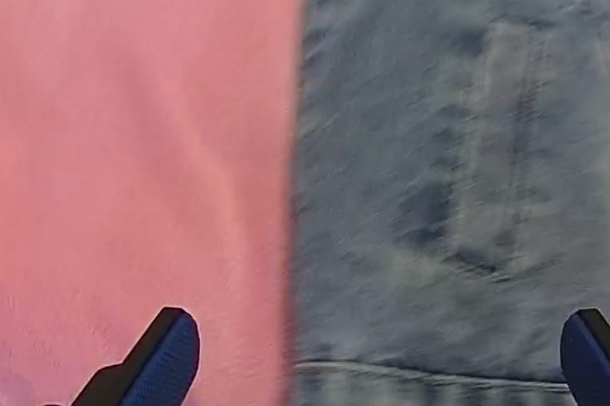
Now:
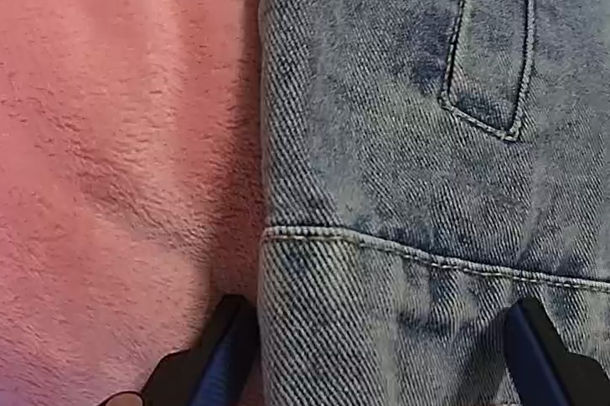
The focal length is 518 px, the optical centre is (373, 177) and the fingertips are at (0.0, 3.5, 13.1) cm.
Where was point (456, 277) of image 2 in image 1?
[451, 389]
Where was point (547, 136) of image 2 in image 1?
[536, 270]
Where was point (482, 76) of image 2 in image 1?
[476, 230]
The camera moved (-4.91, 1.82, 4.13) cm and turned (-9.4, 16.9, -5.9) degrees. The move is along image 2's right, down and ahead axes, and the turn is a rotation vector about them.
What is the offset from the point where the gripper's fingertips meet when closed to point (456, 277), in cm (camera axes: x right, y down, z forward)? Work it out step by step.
Match in image 1: (451, 389)
Lens distortion: significant, but it mostly cancels in the depth
Corrected for the turn = (451, 389) rotated by (9.4, -16.9, 5.9) degrees = (280, 294)
Shift in x = 280 - 456 = -176 px
Pixels from centre = 280 - 373 = -93 px
Depth = (focal length * move right - pixels from centre * move ahead) / shift = (518 * (-4.91) - (-93) * 4.13) / (-176) = (-2543.38 - (-384.09)) / (-176) = -2159.29 / (-176) = 12.3 cm
Right of the camera = (x - centre x) * depth / focal length = (456 - 373) * 12.3 / 518 = 2.0 cm
Down from the camera = (y - centre y) * depth / focal length = (277 - 177) * 12.3 / 518 = 2.4 cm
From the fingertips = (right, down, depth) - fingertips = (2.0, 2.4, 12.3) - (0.0, 3.5, 13.1) = (2.0, -1.1, -0.8) cm
Between the fingers? maybe
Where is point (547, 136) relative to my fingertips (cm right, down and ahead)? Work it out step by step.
Match in image 1: (536, 270)
Lens distortion: small
Corrected for the turn = (536, 270) rotated by (9.4, -16.9, 5.9) degrees = (371, 189)
Shift in x = 371 - 547 = -176 px
Pixels from centre = 371 - 373 = -2 px
Depth = (focal length * move right - pixels from centre * move ahead) / shift = (518 * (-4.91) - (-2) * 4.13) / (-176) = (-2543.38 - (-8.26)) / (-176) = -2535.12 / (-176) = 14.4 cm
Right of the camera: about 5.1 cm
Down from the camera: about -1.2 cm
From the fingertips = (right, down, depth) - fingertips = (5.1, -1.2, 14.4) - (0.0, 3.5, 13.1) = (5.1, -4.7, 1.3) cm
Between the fingers? no
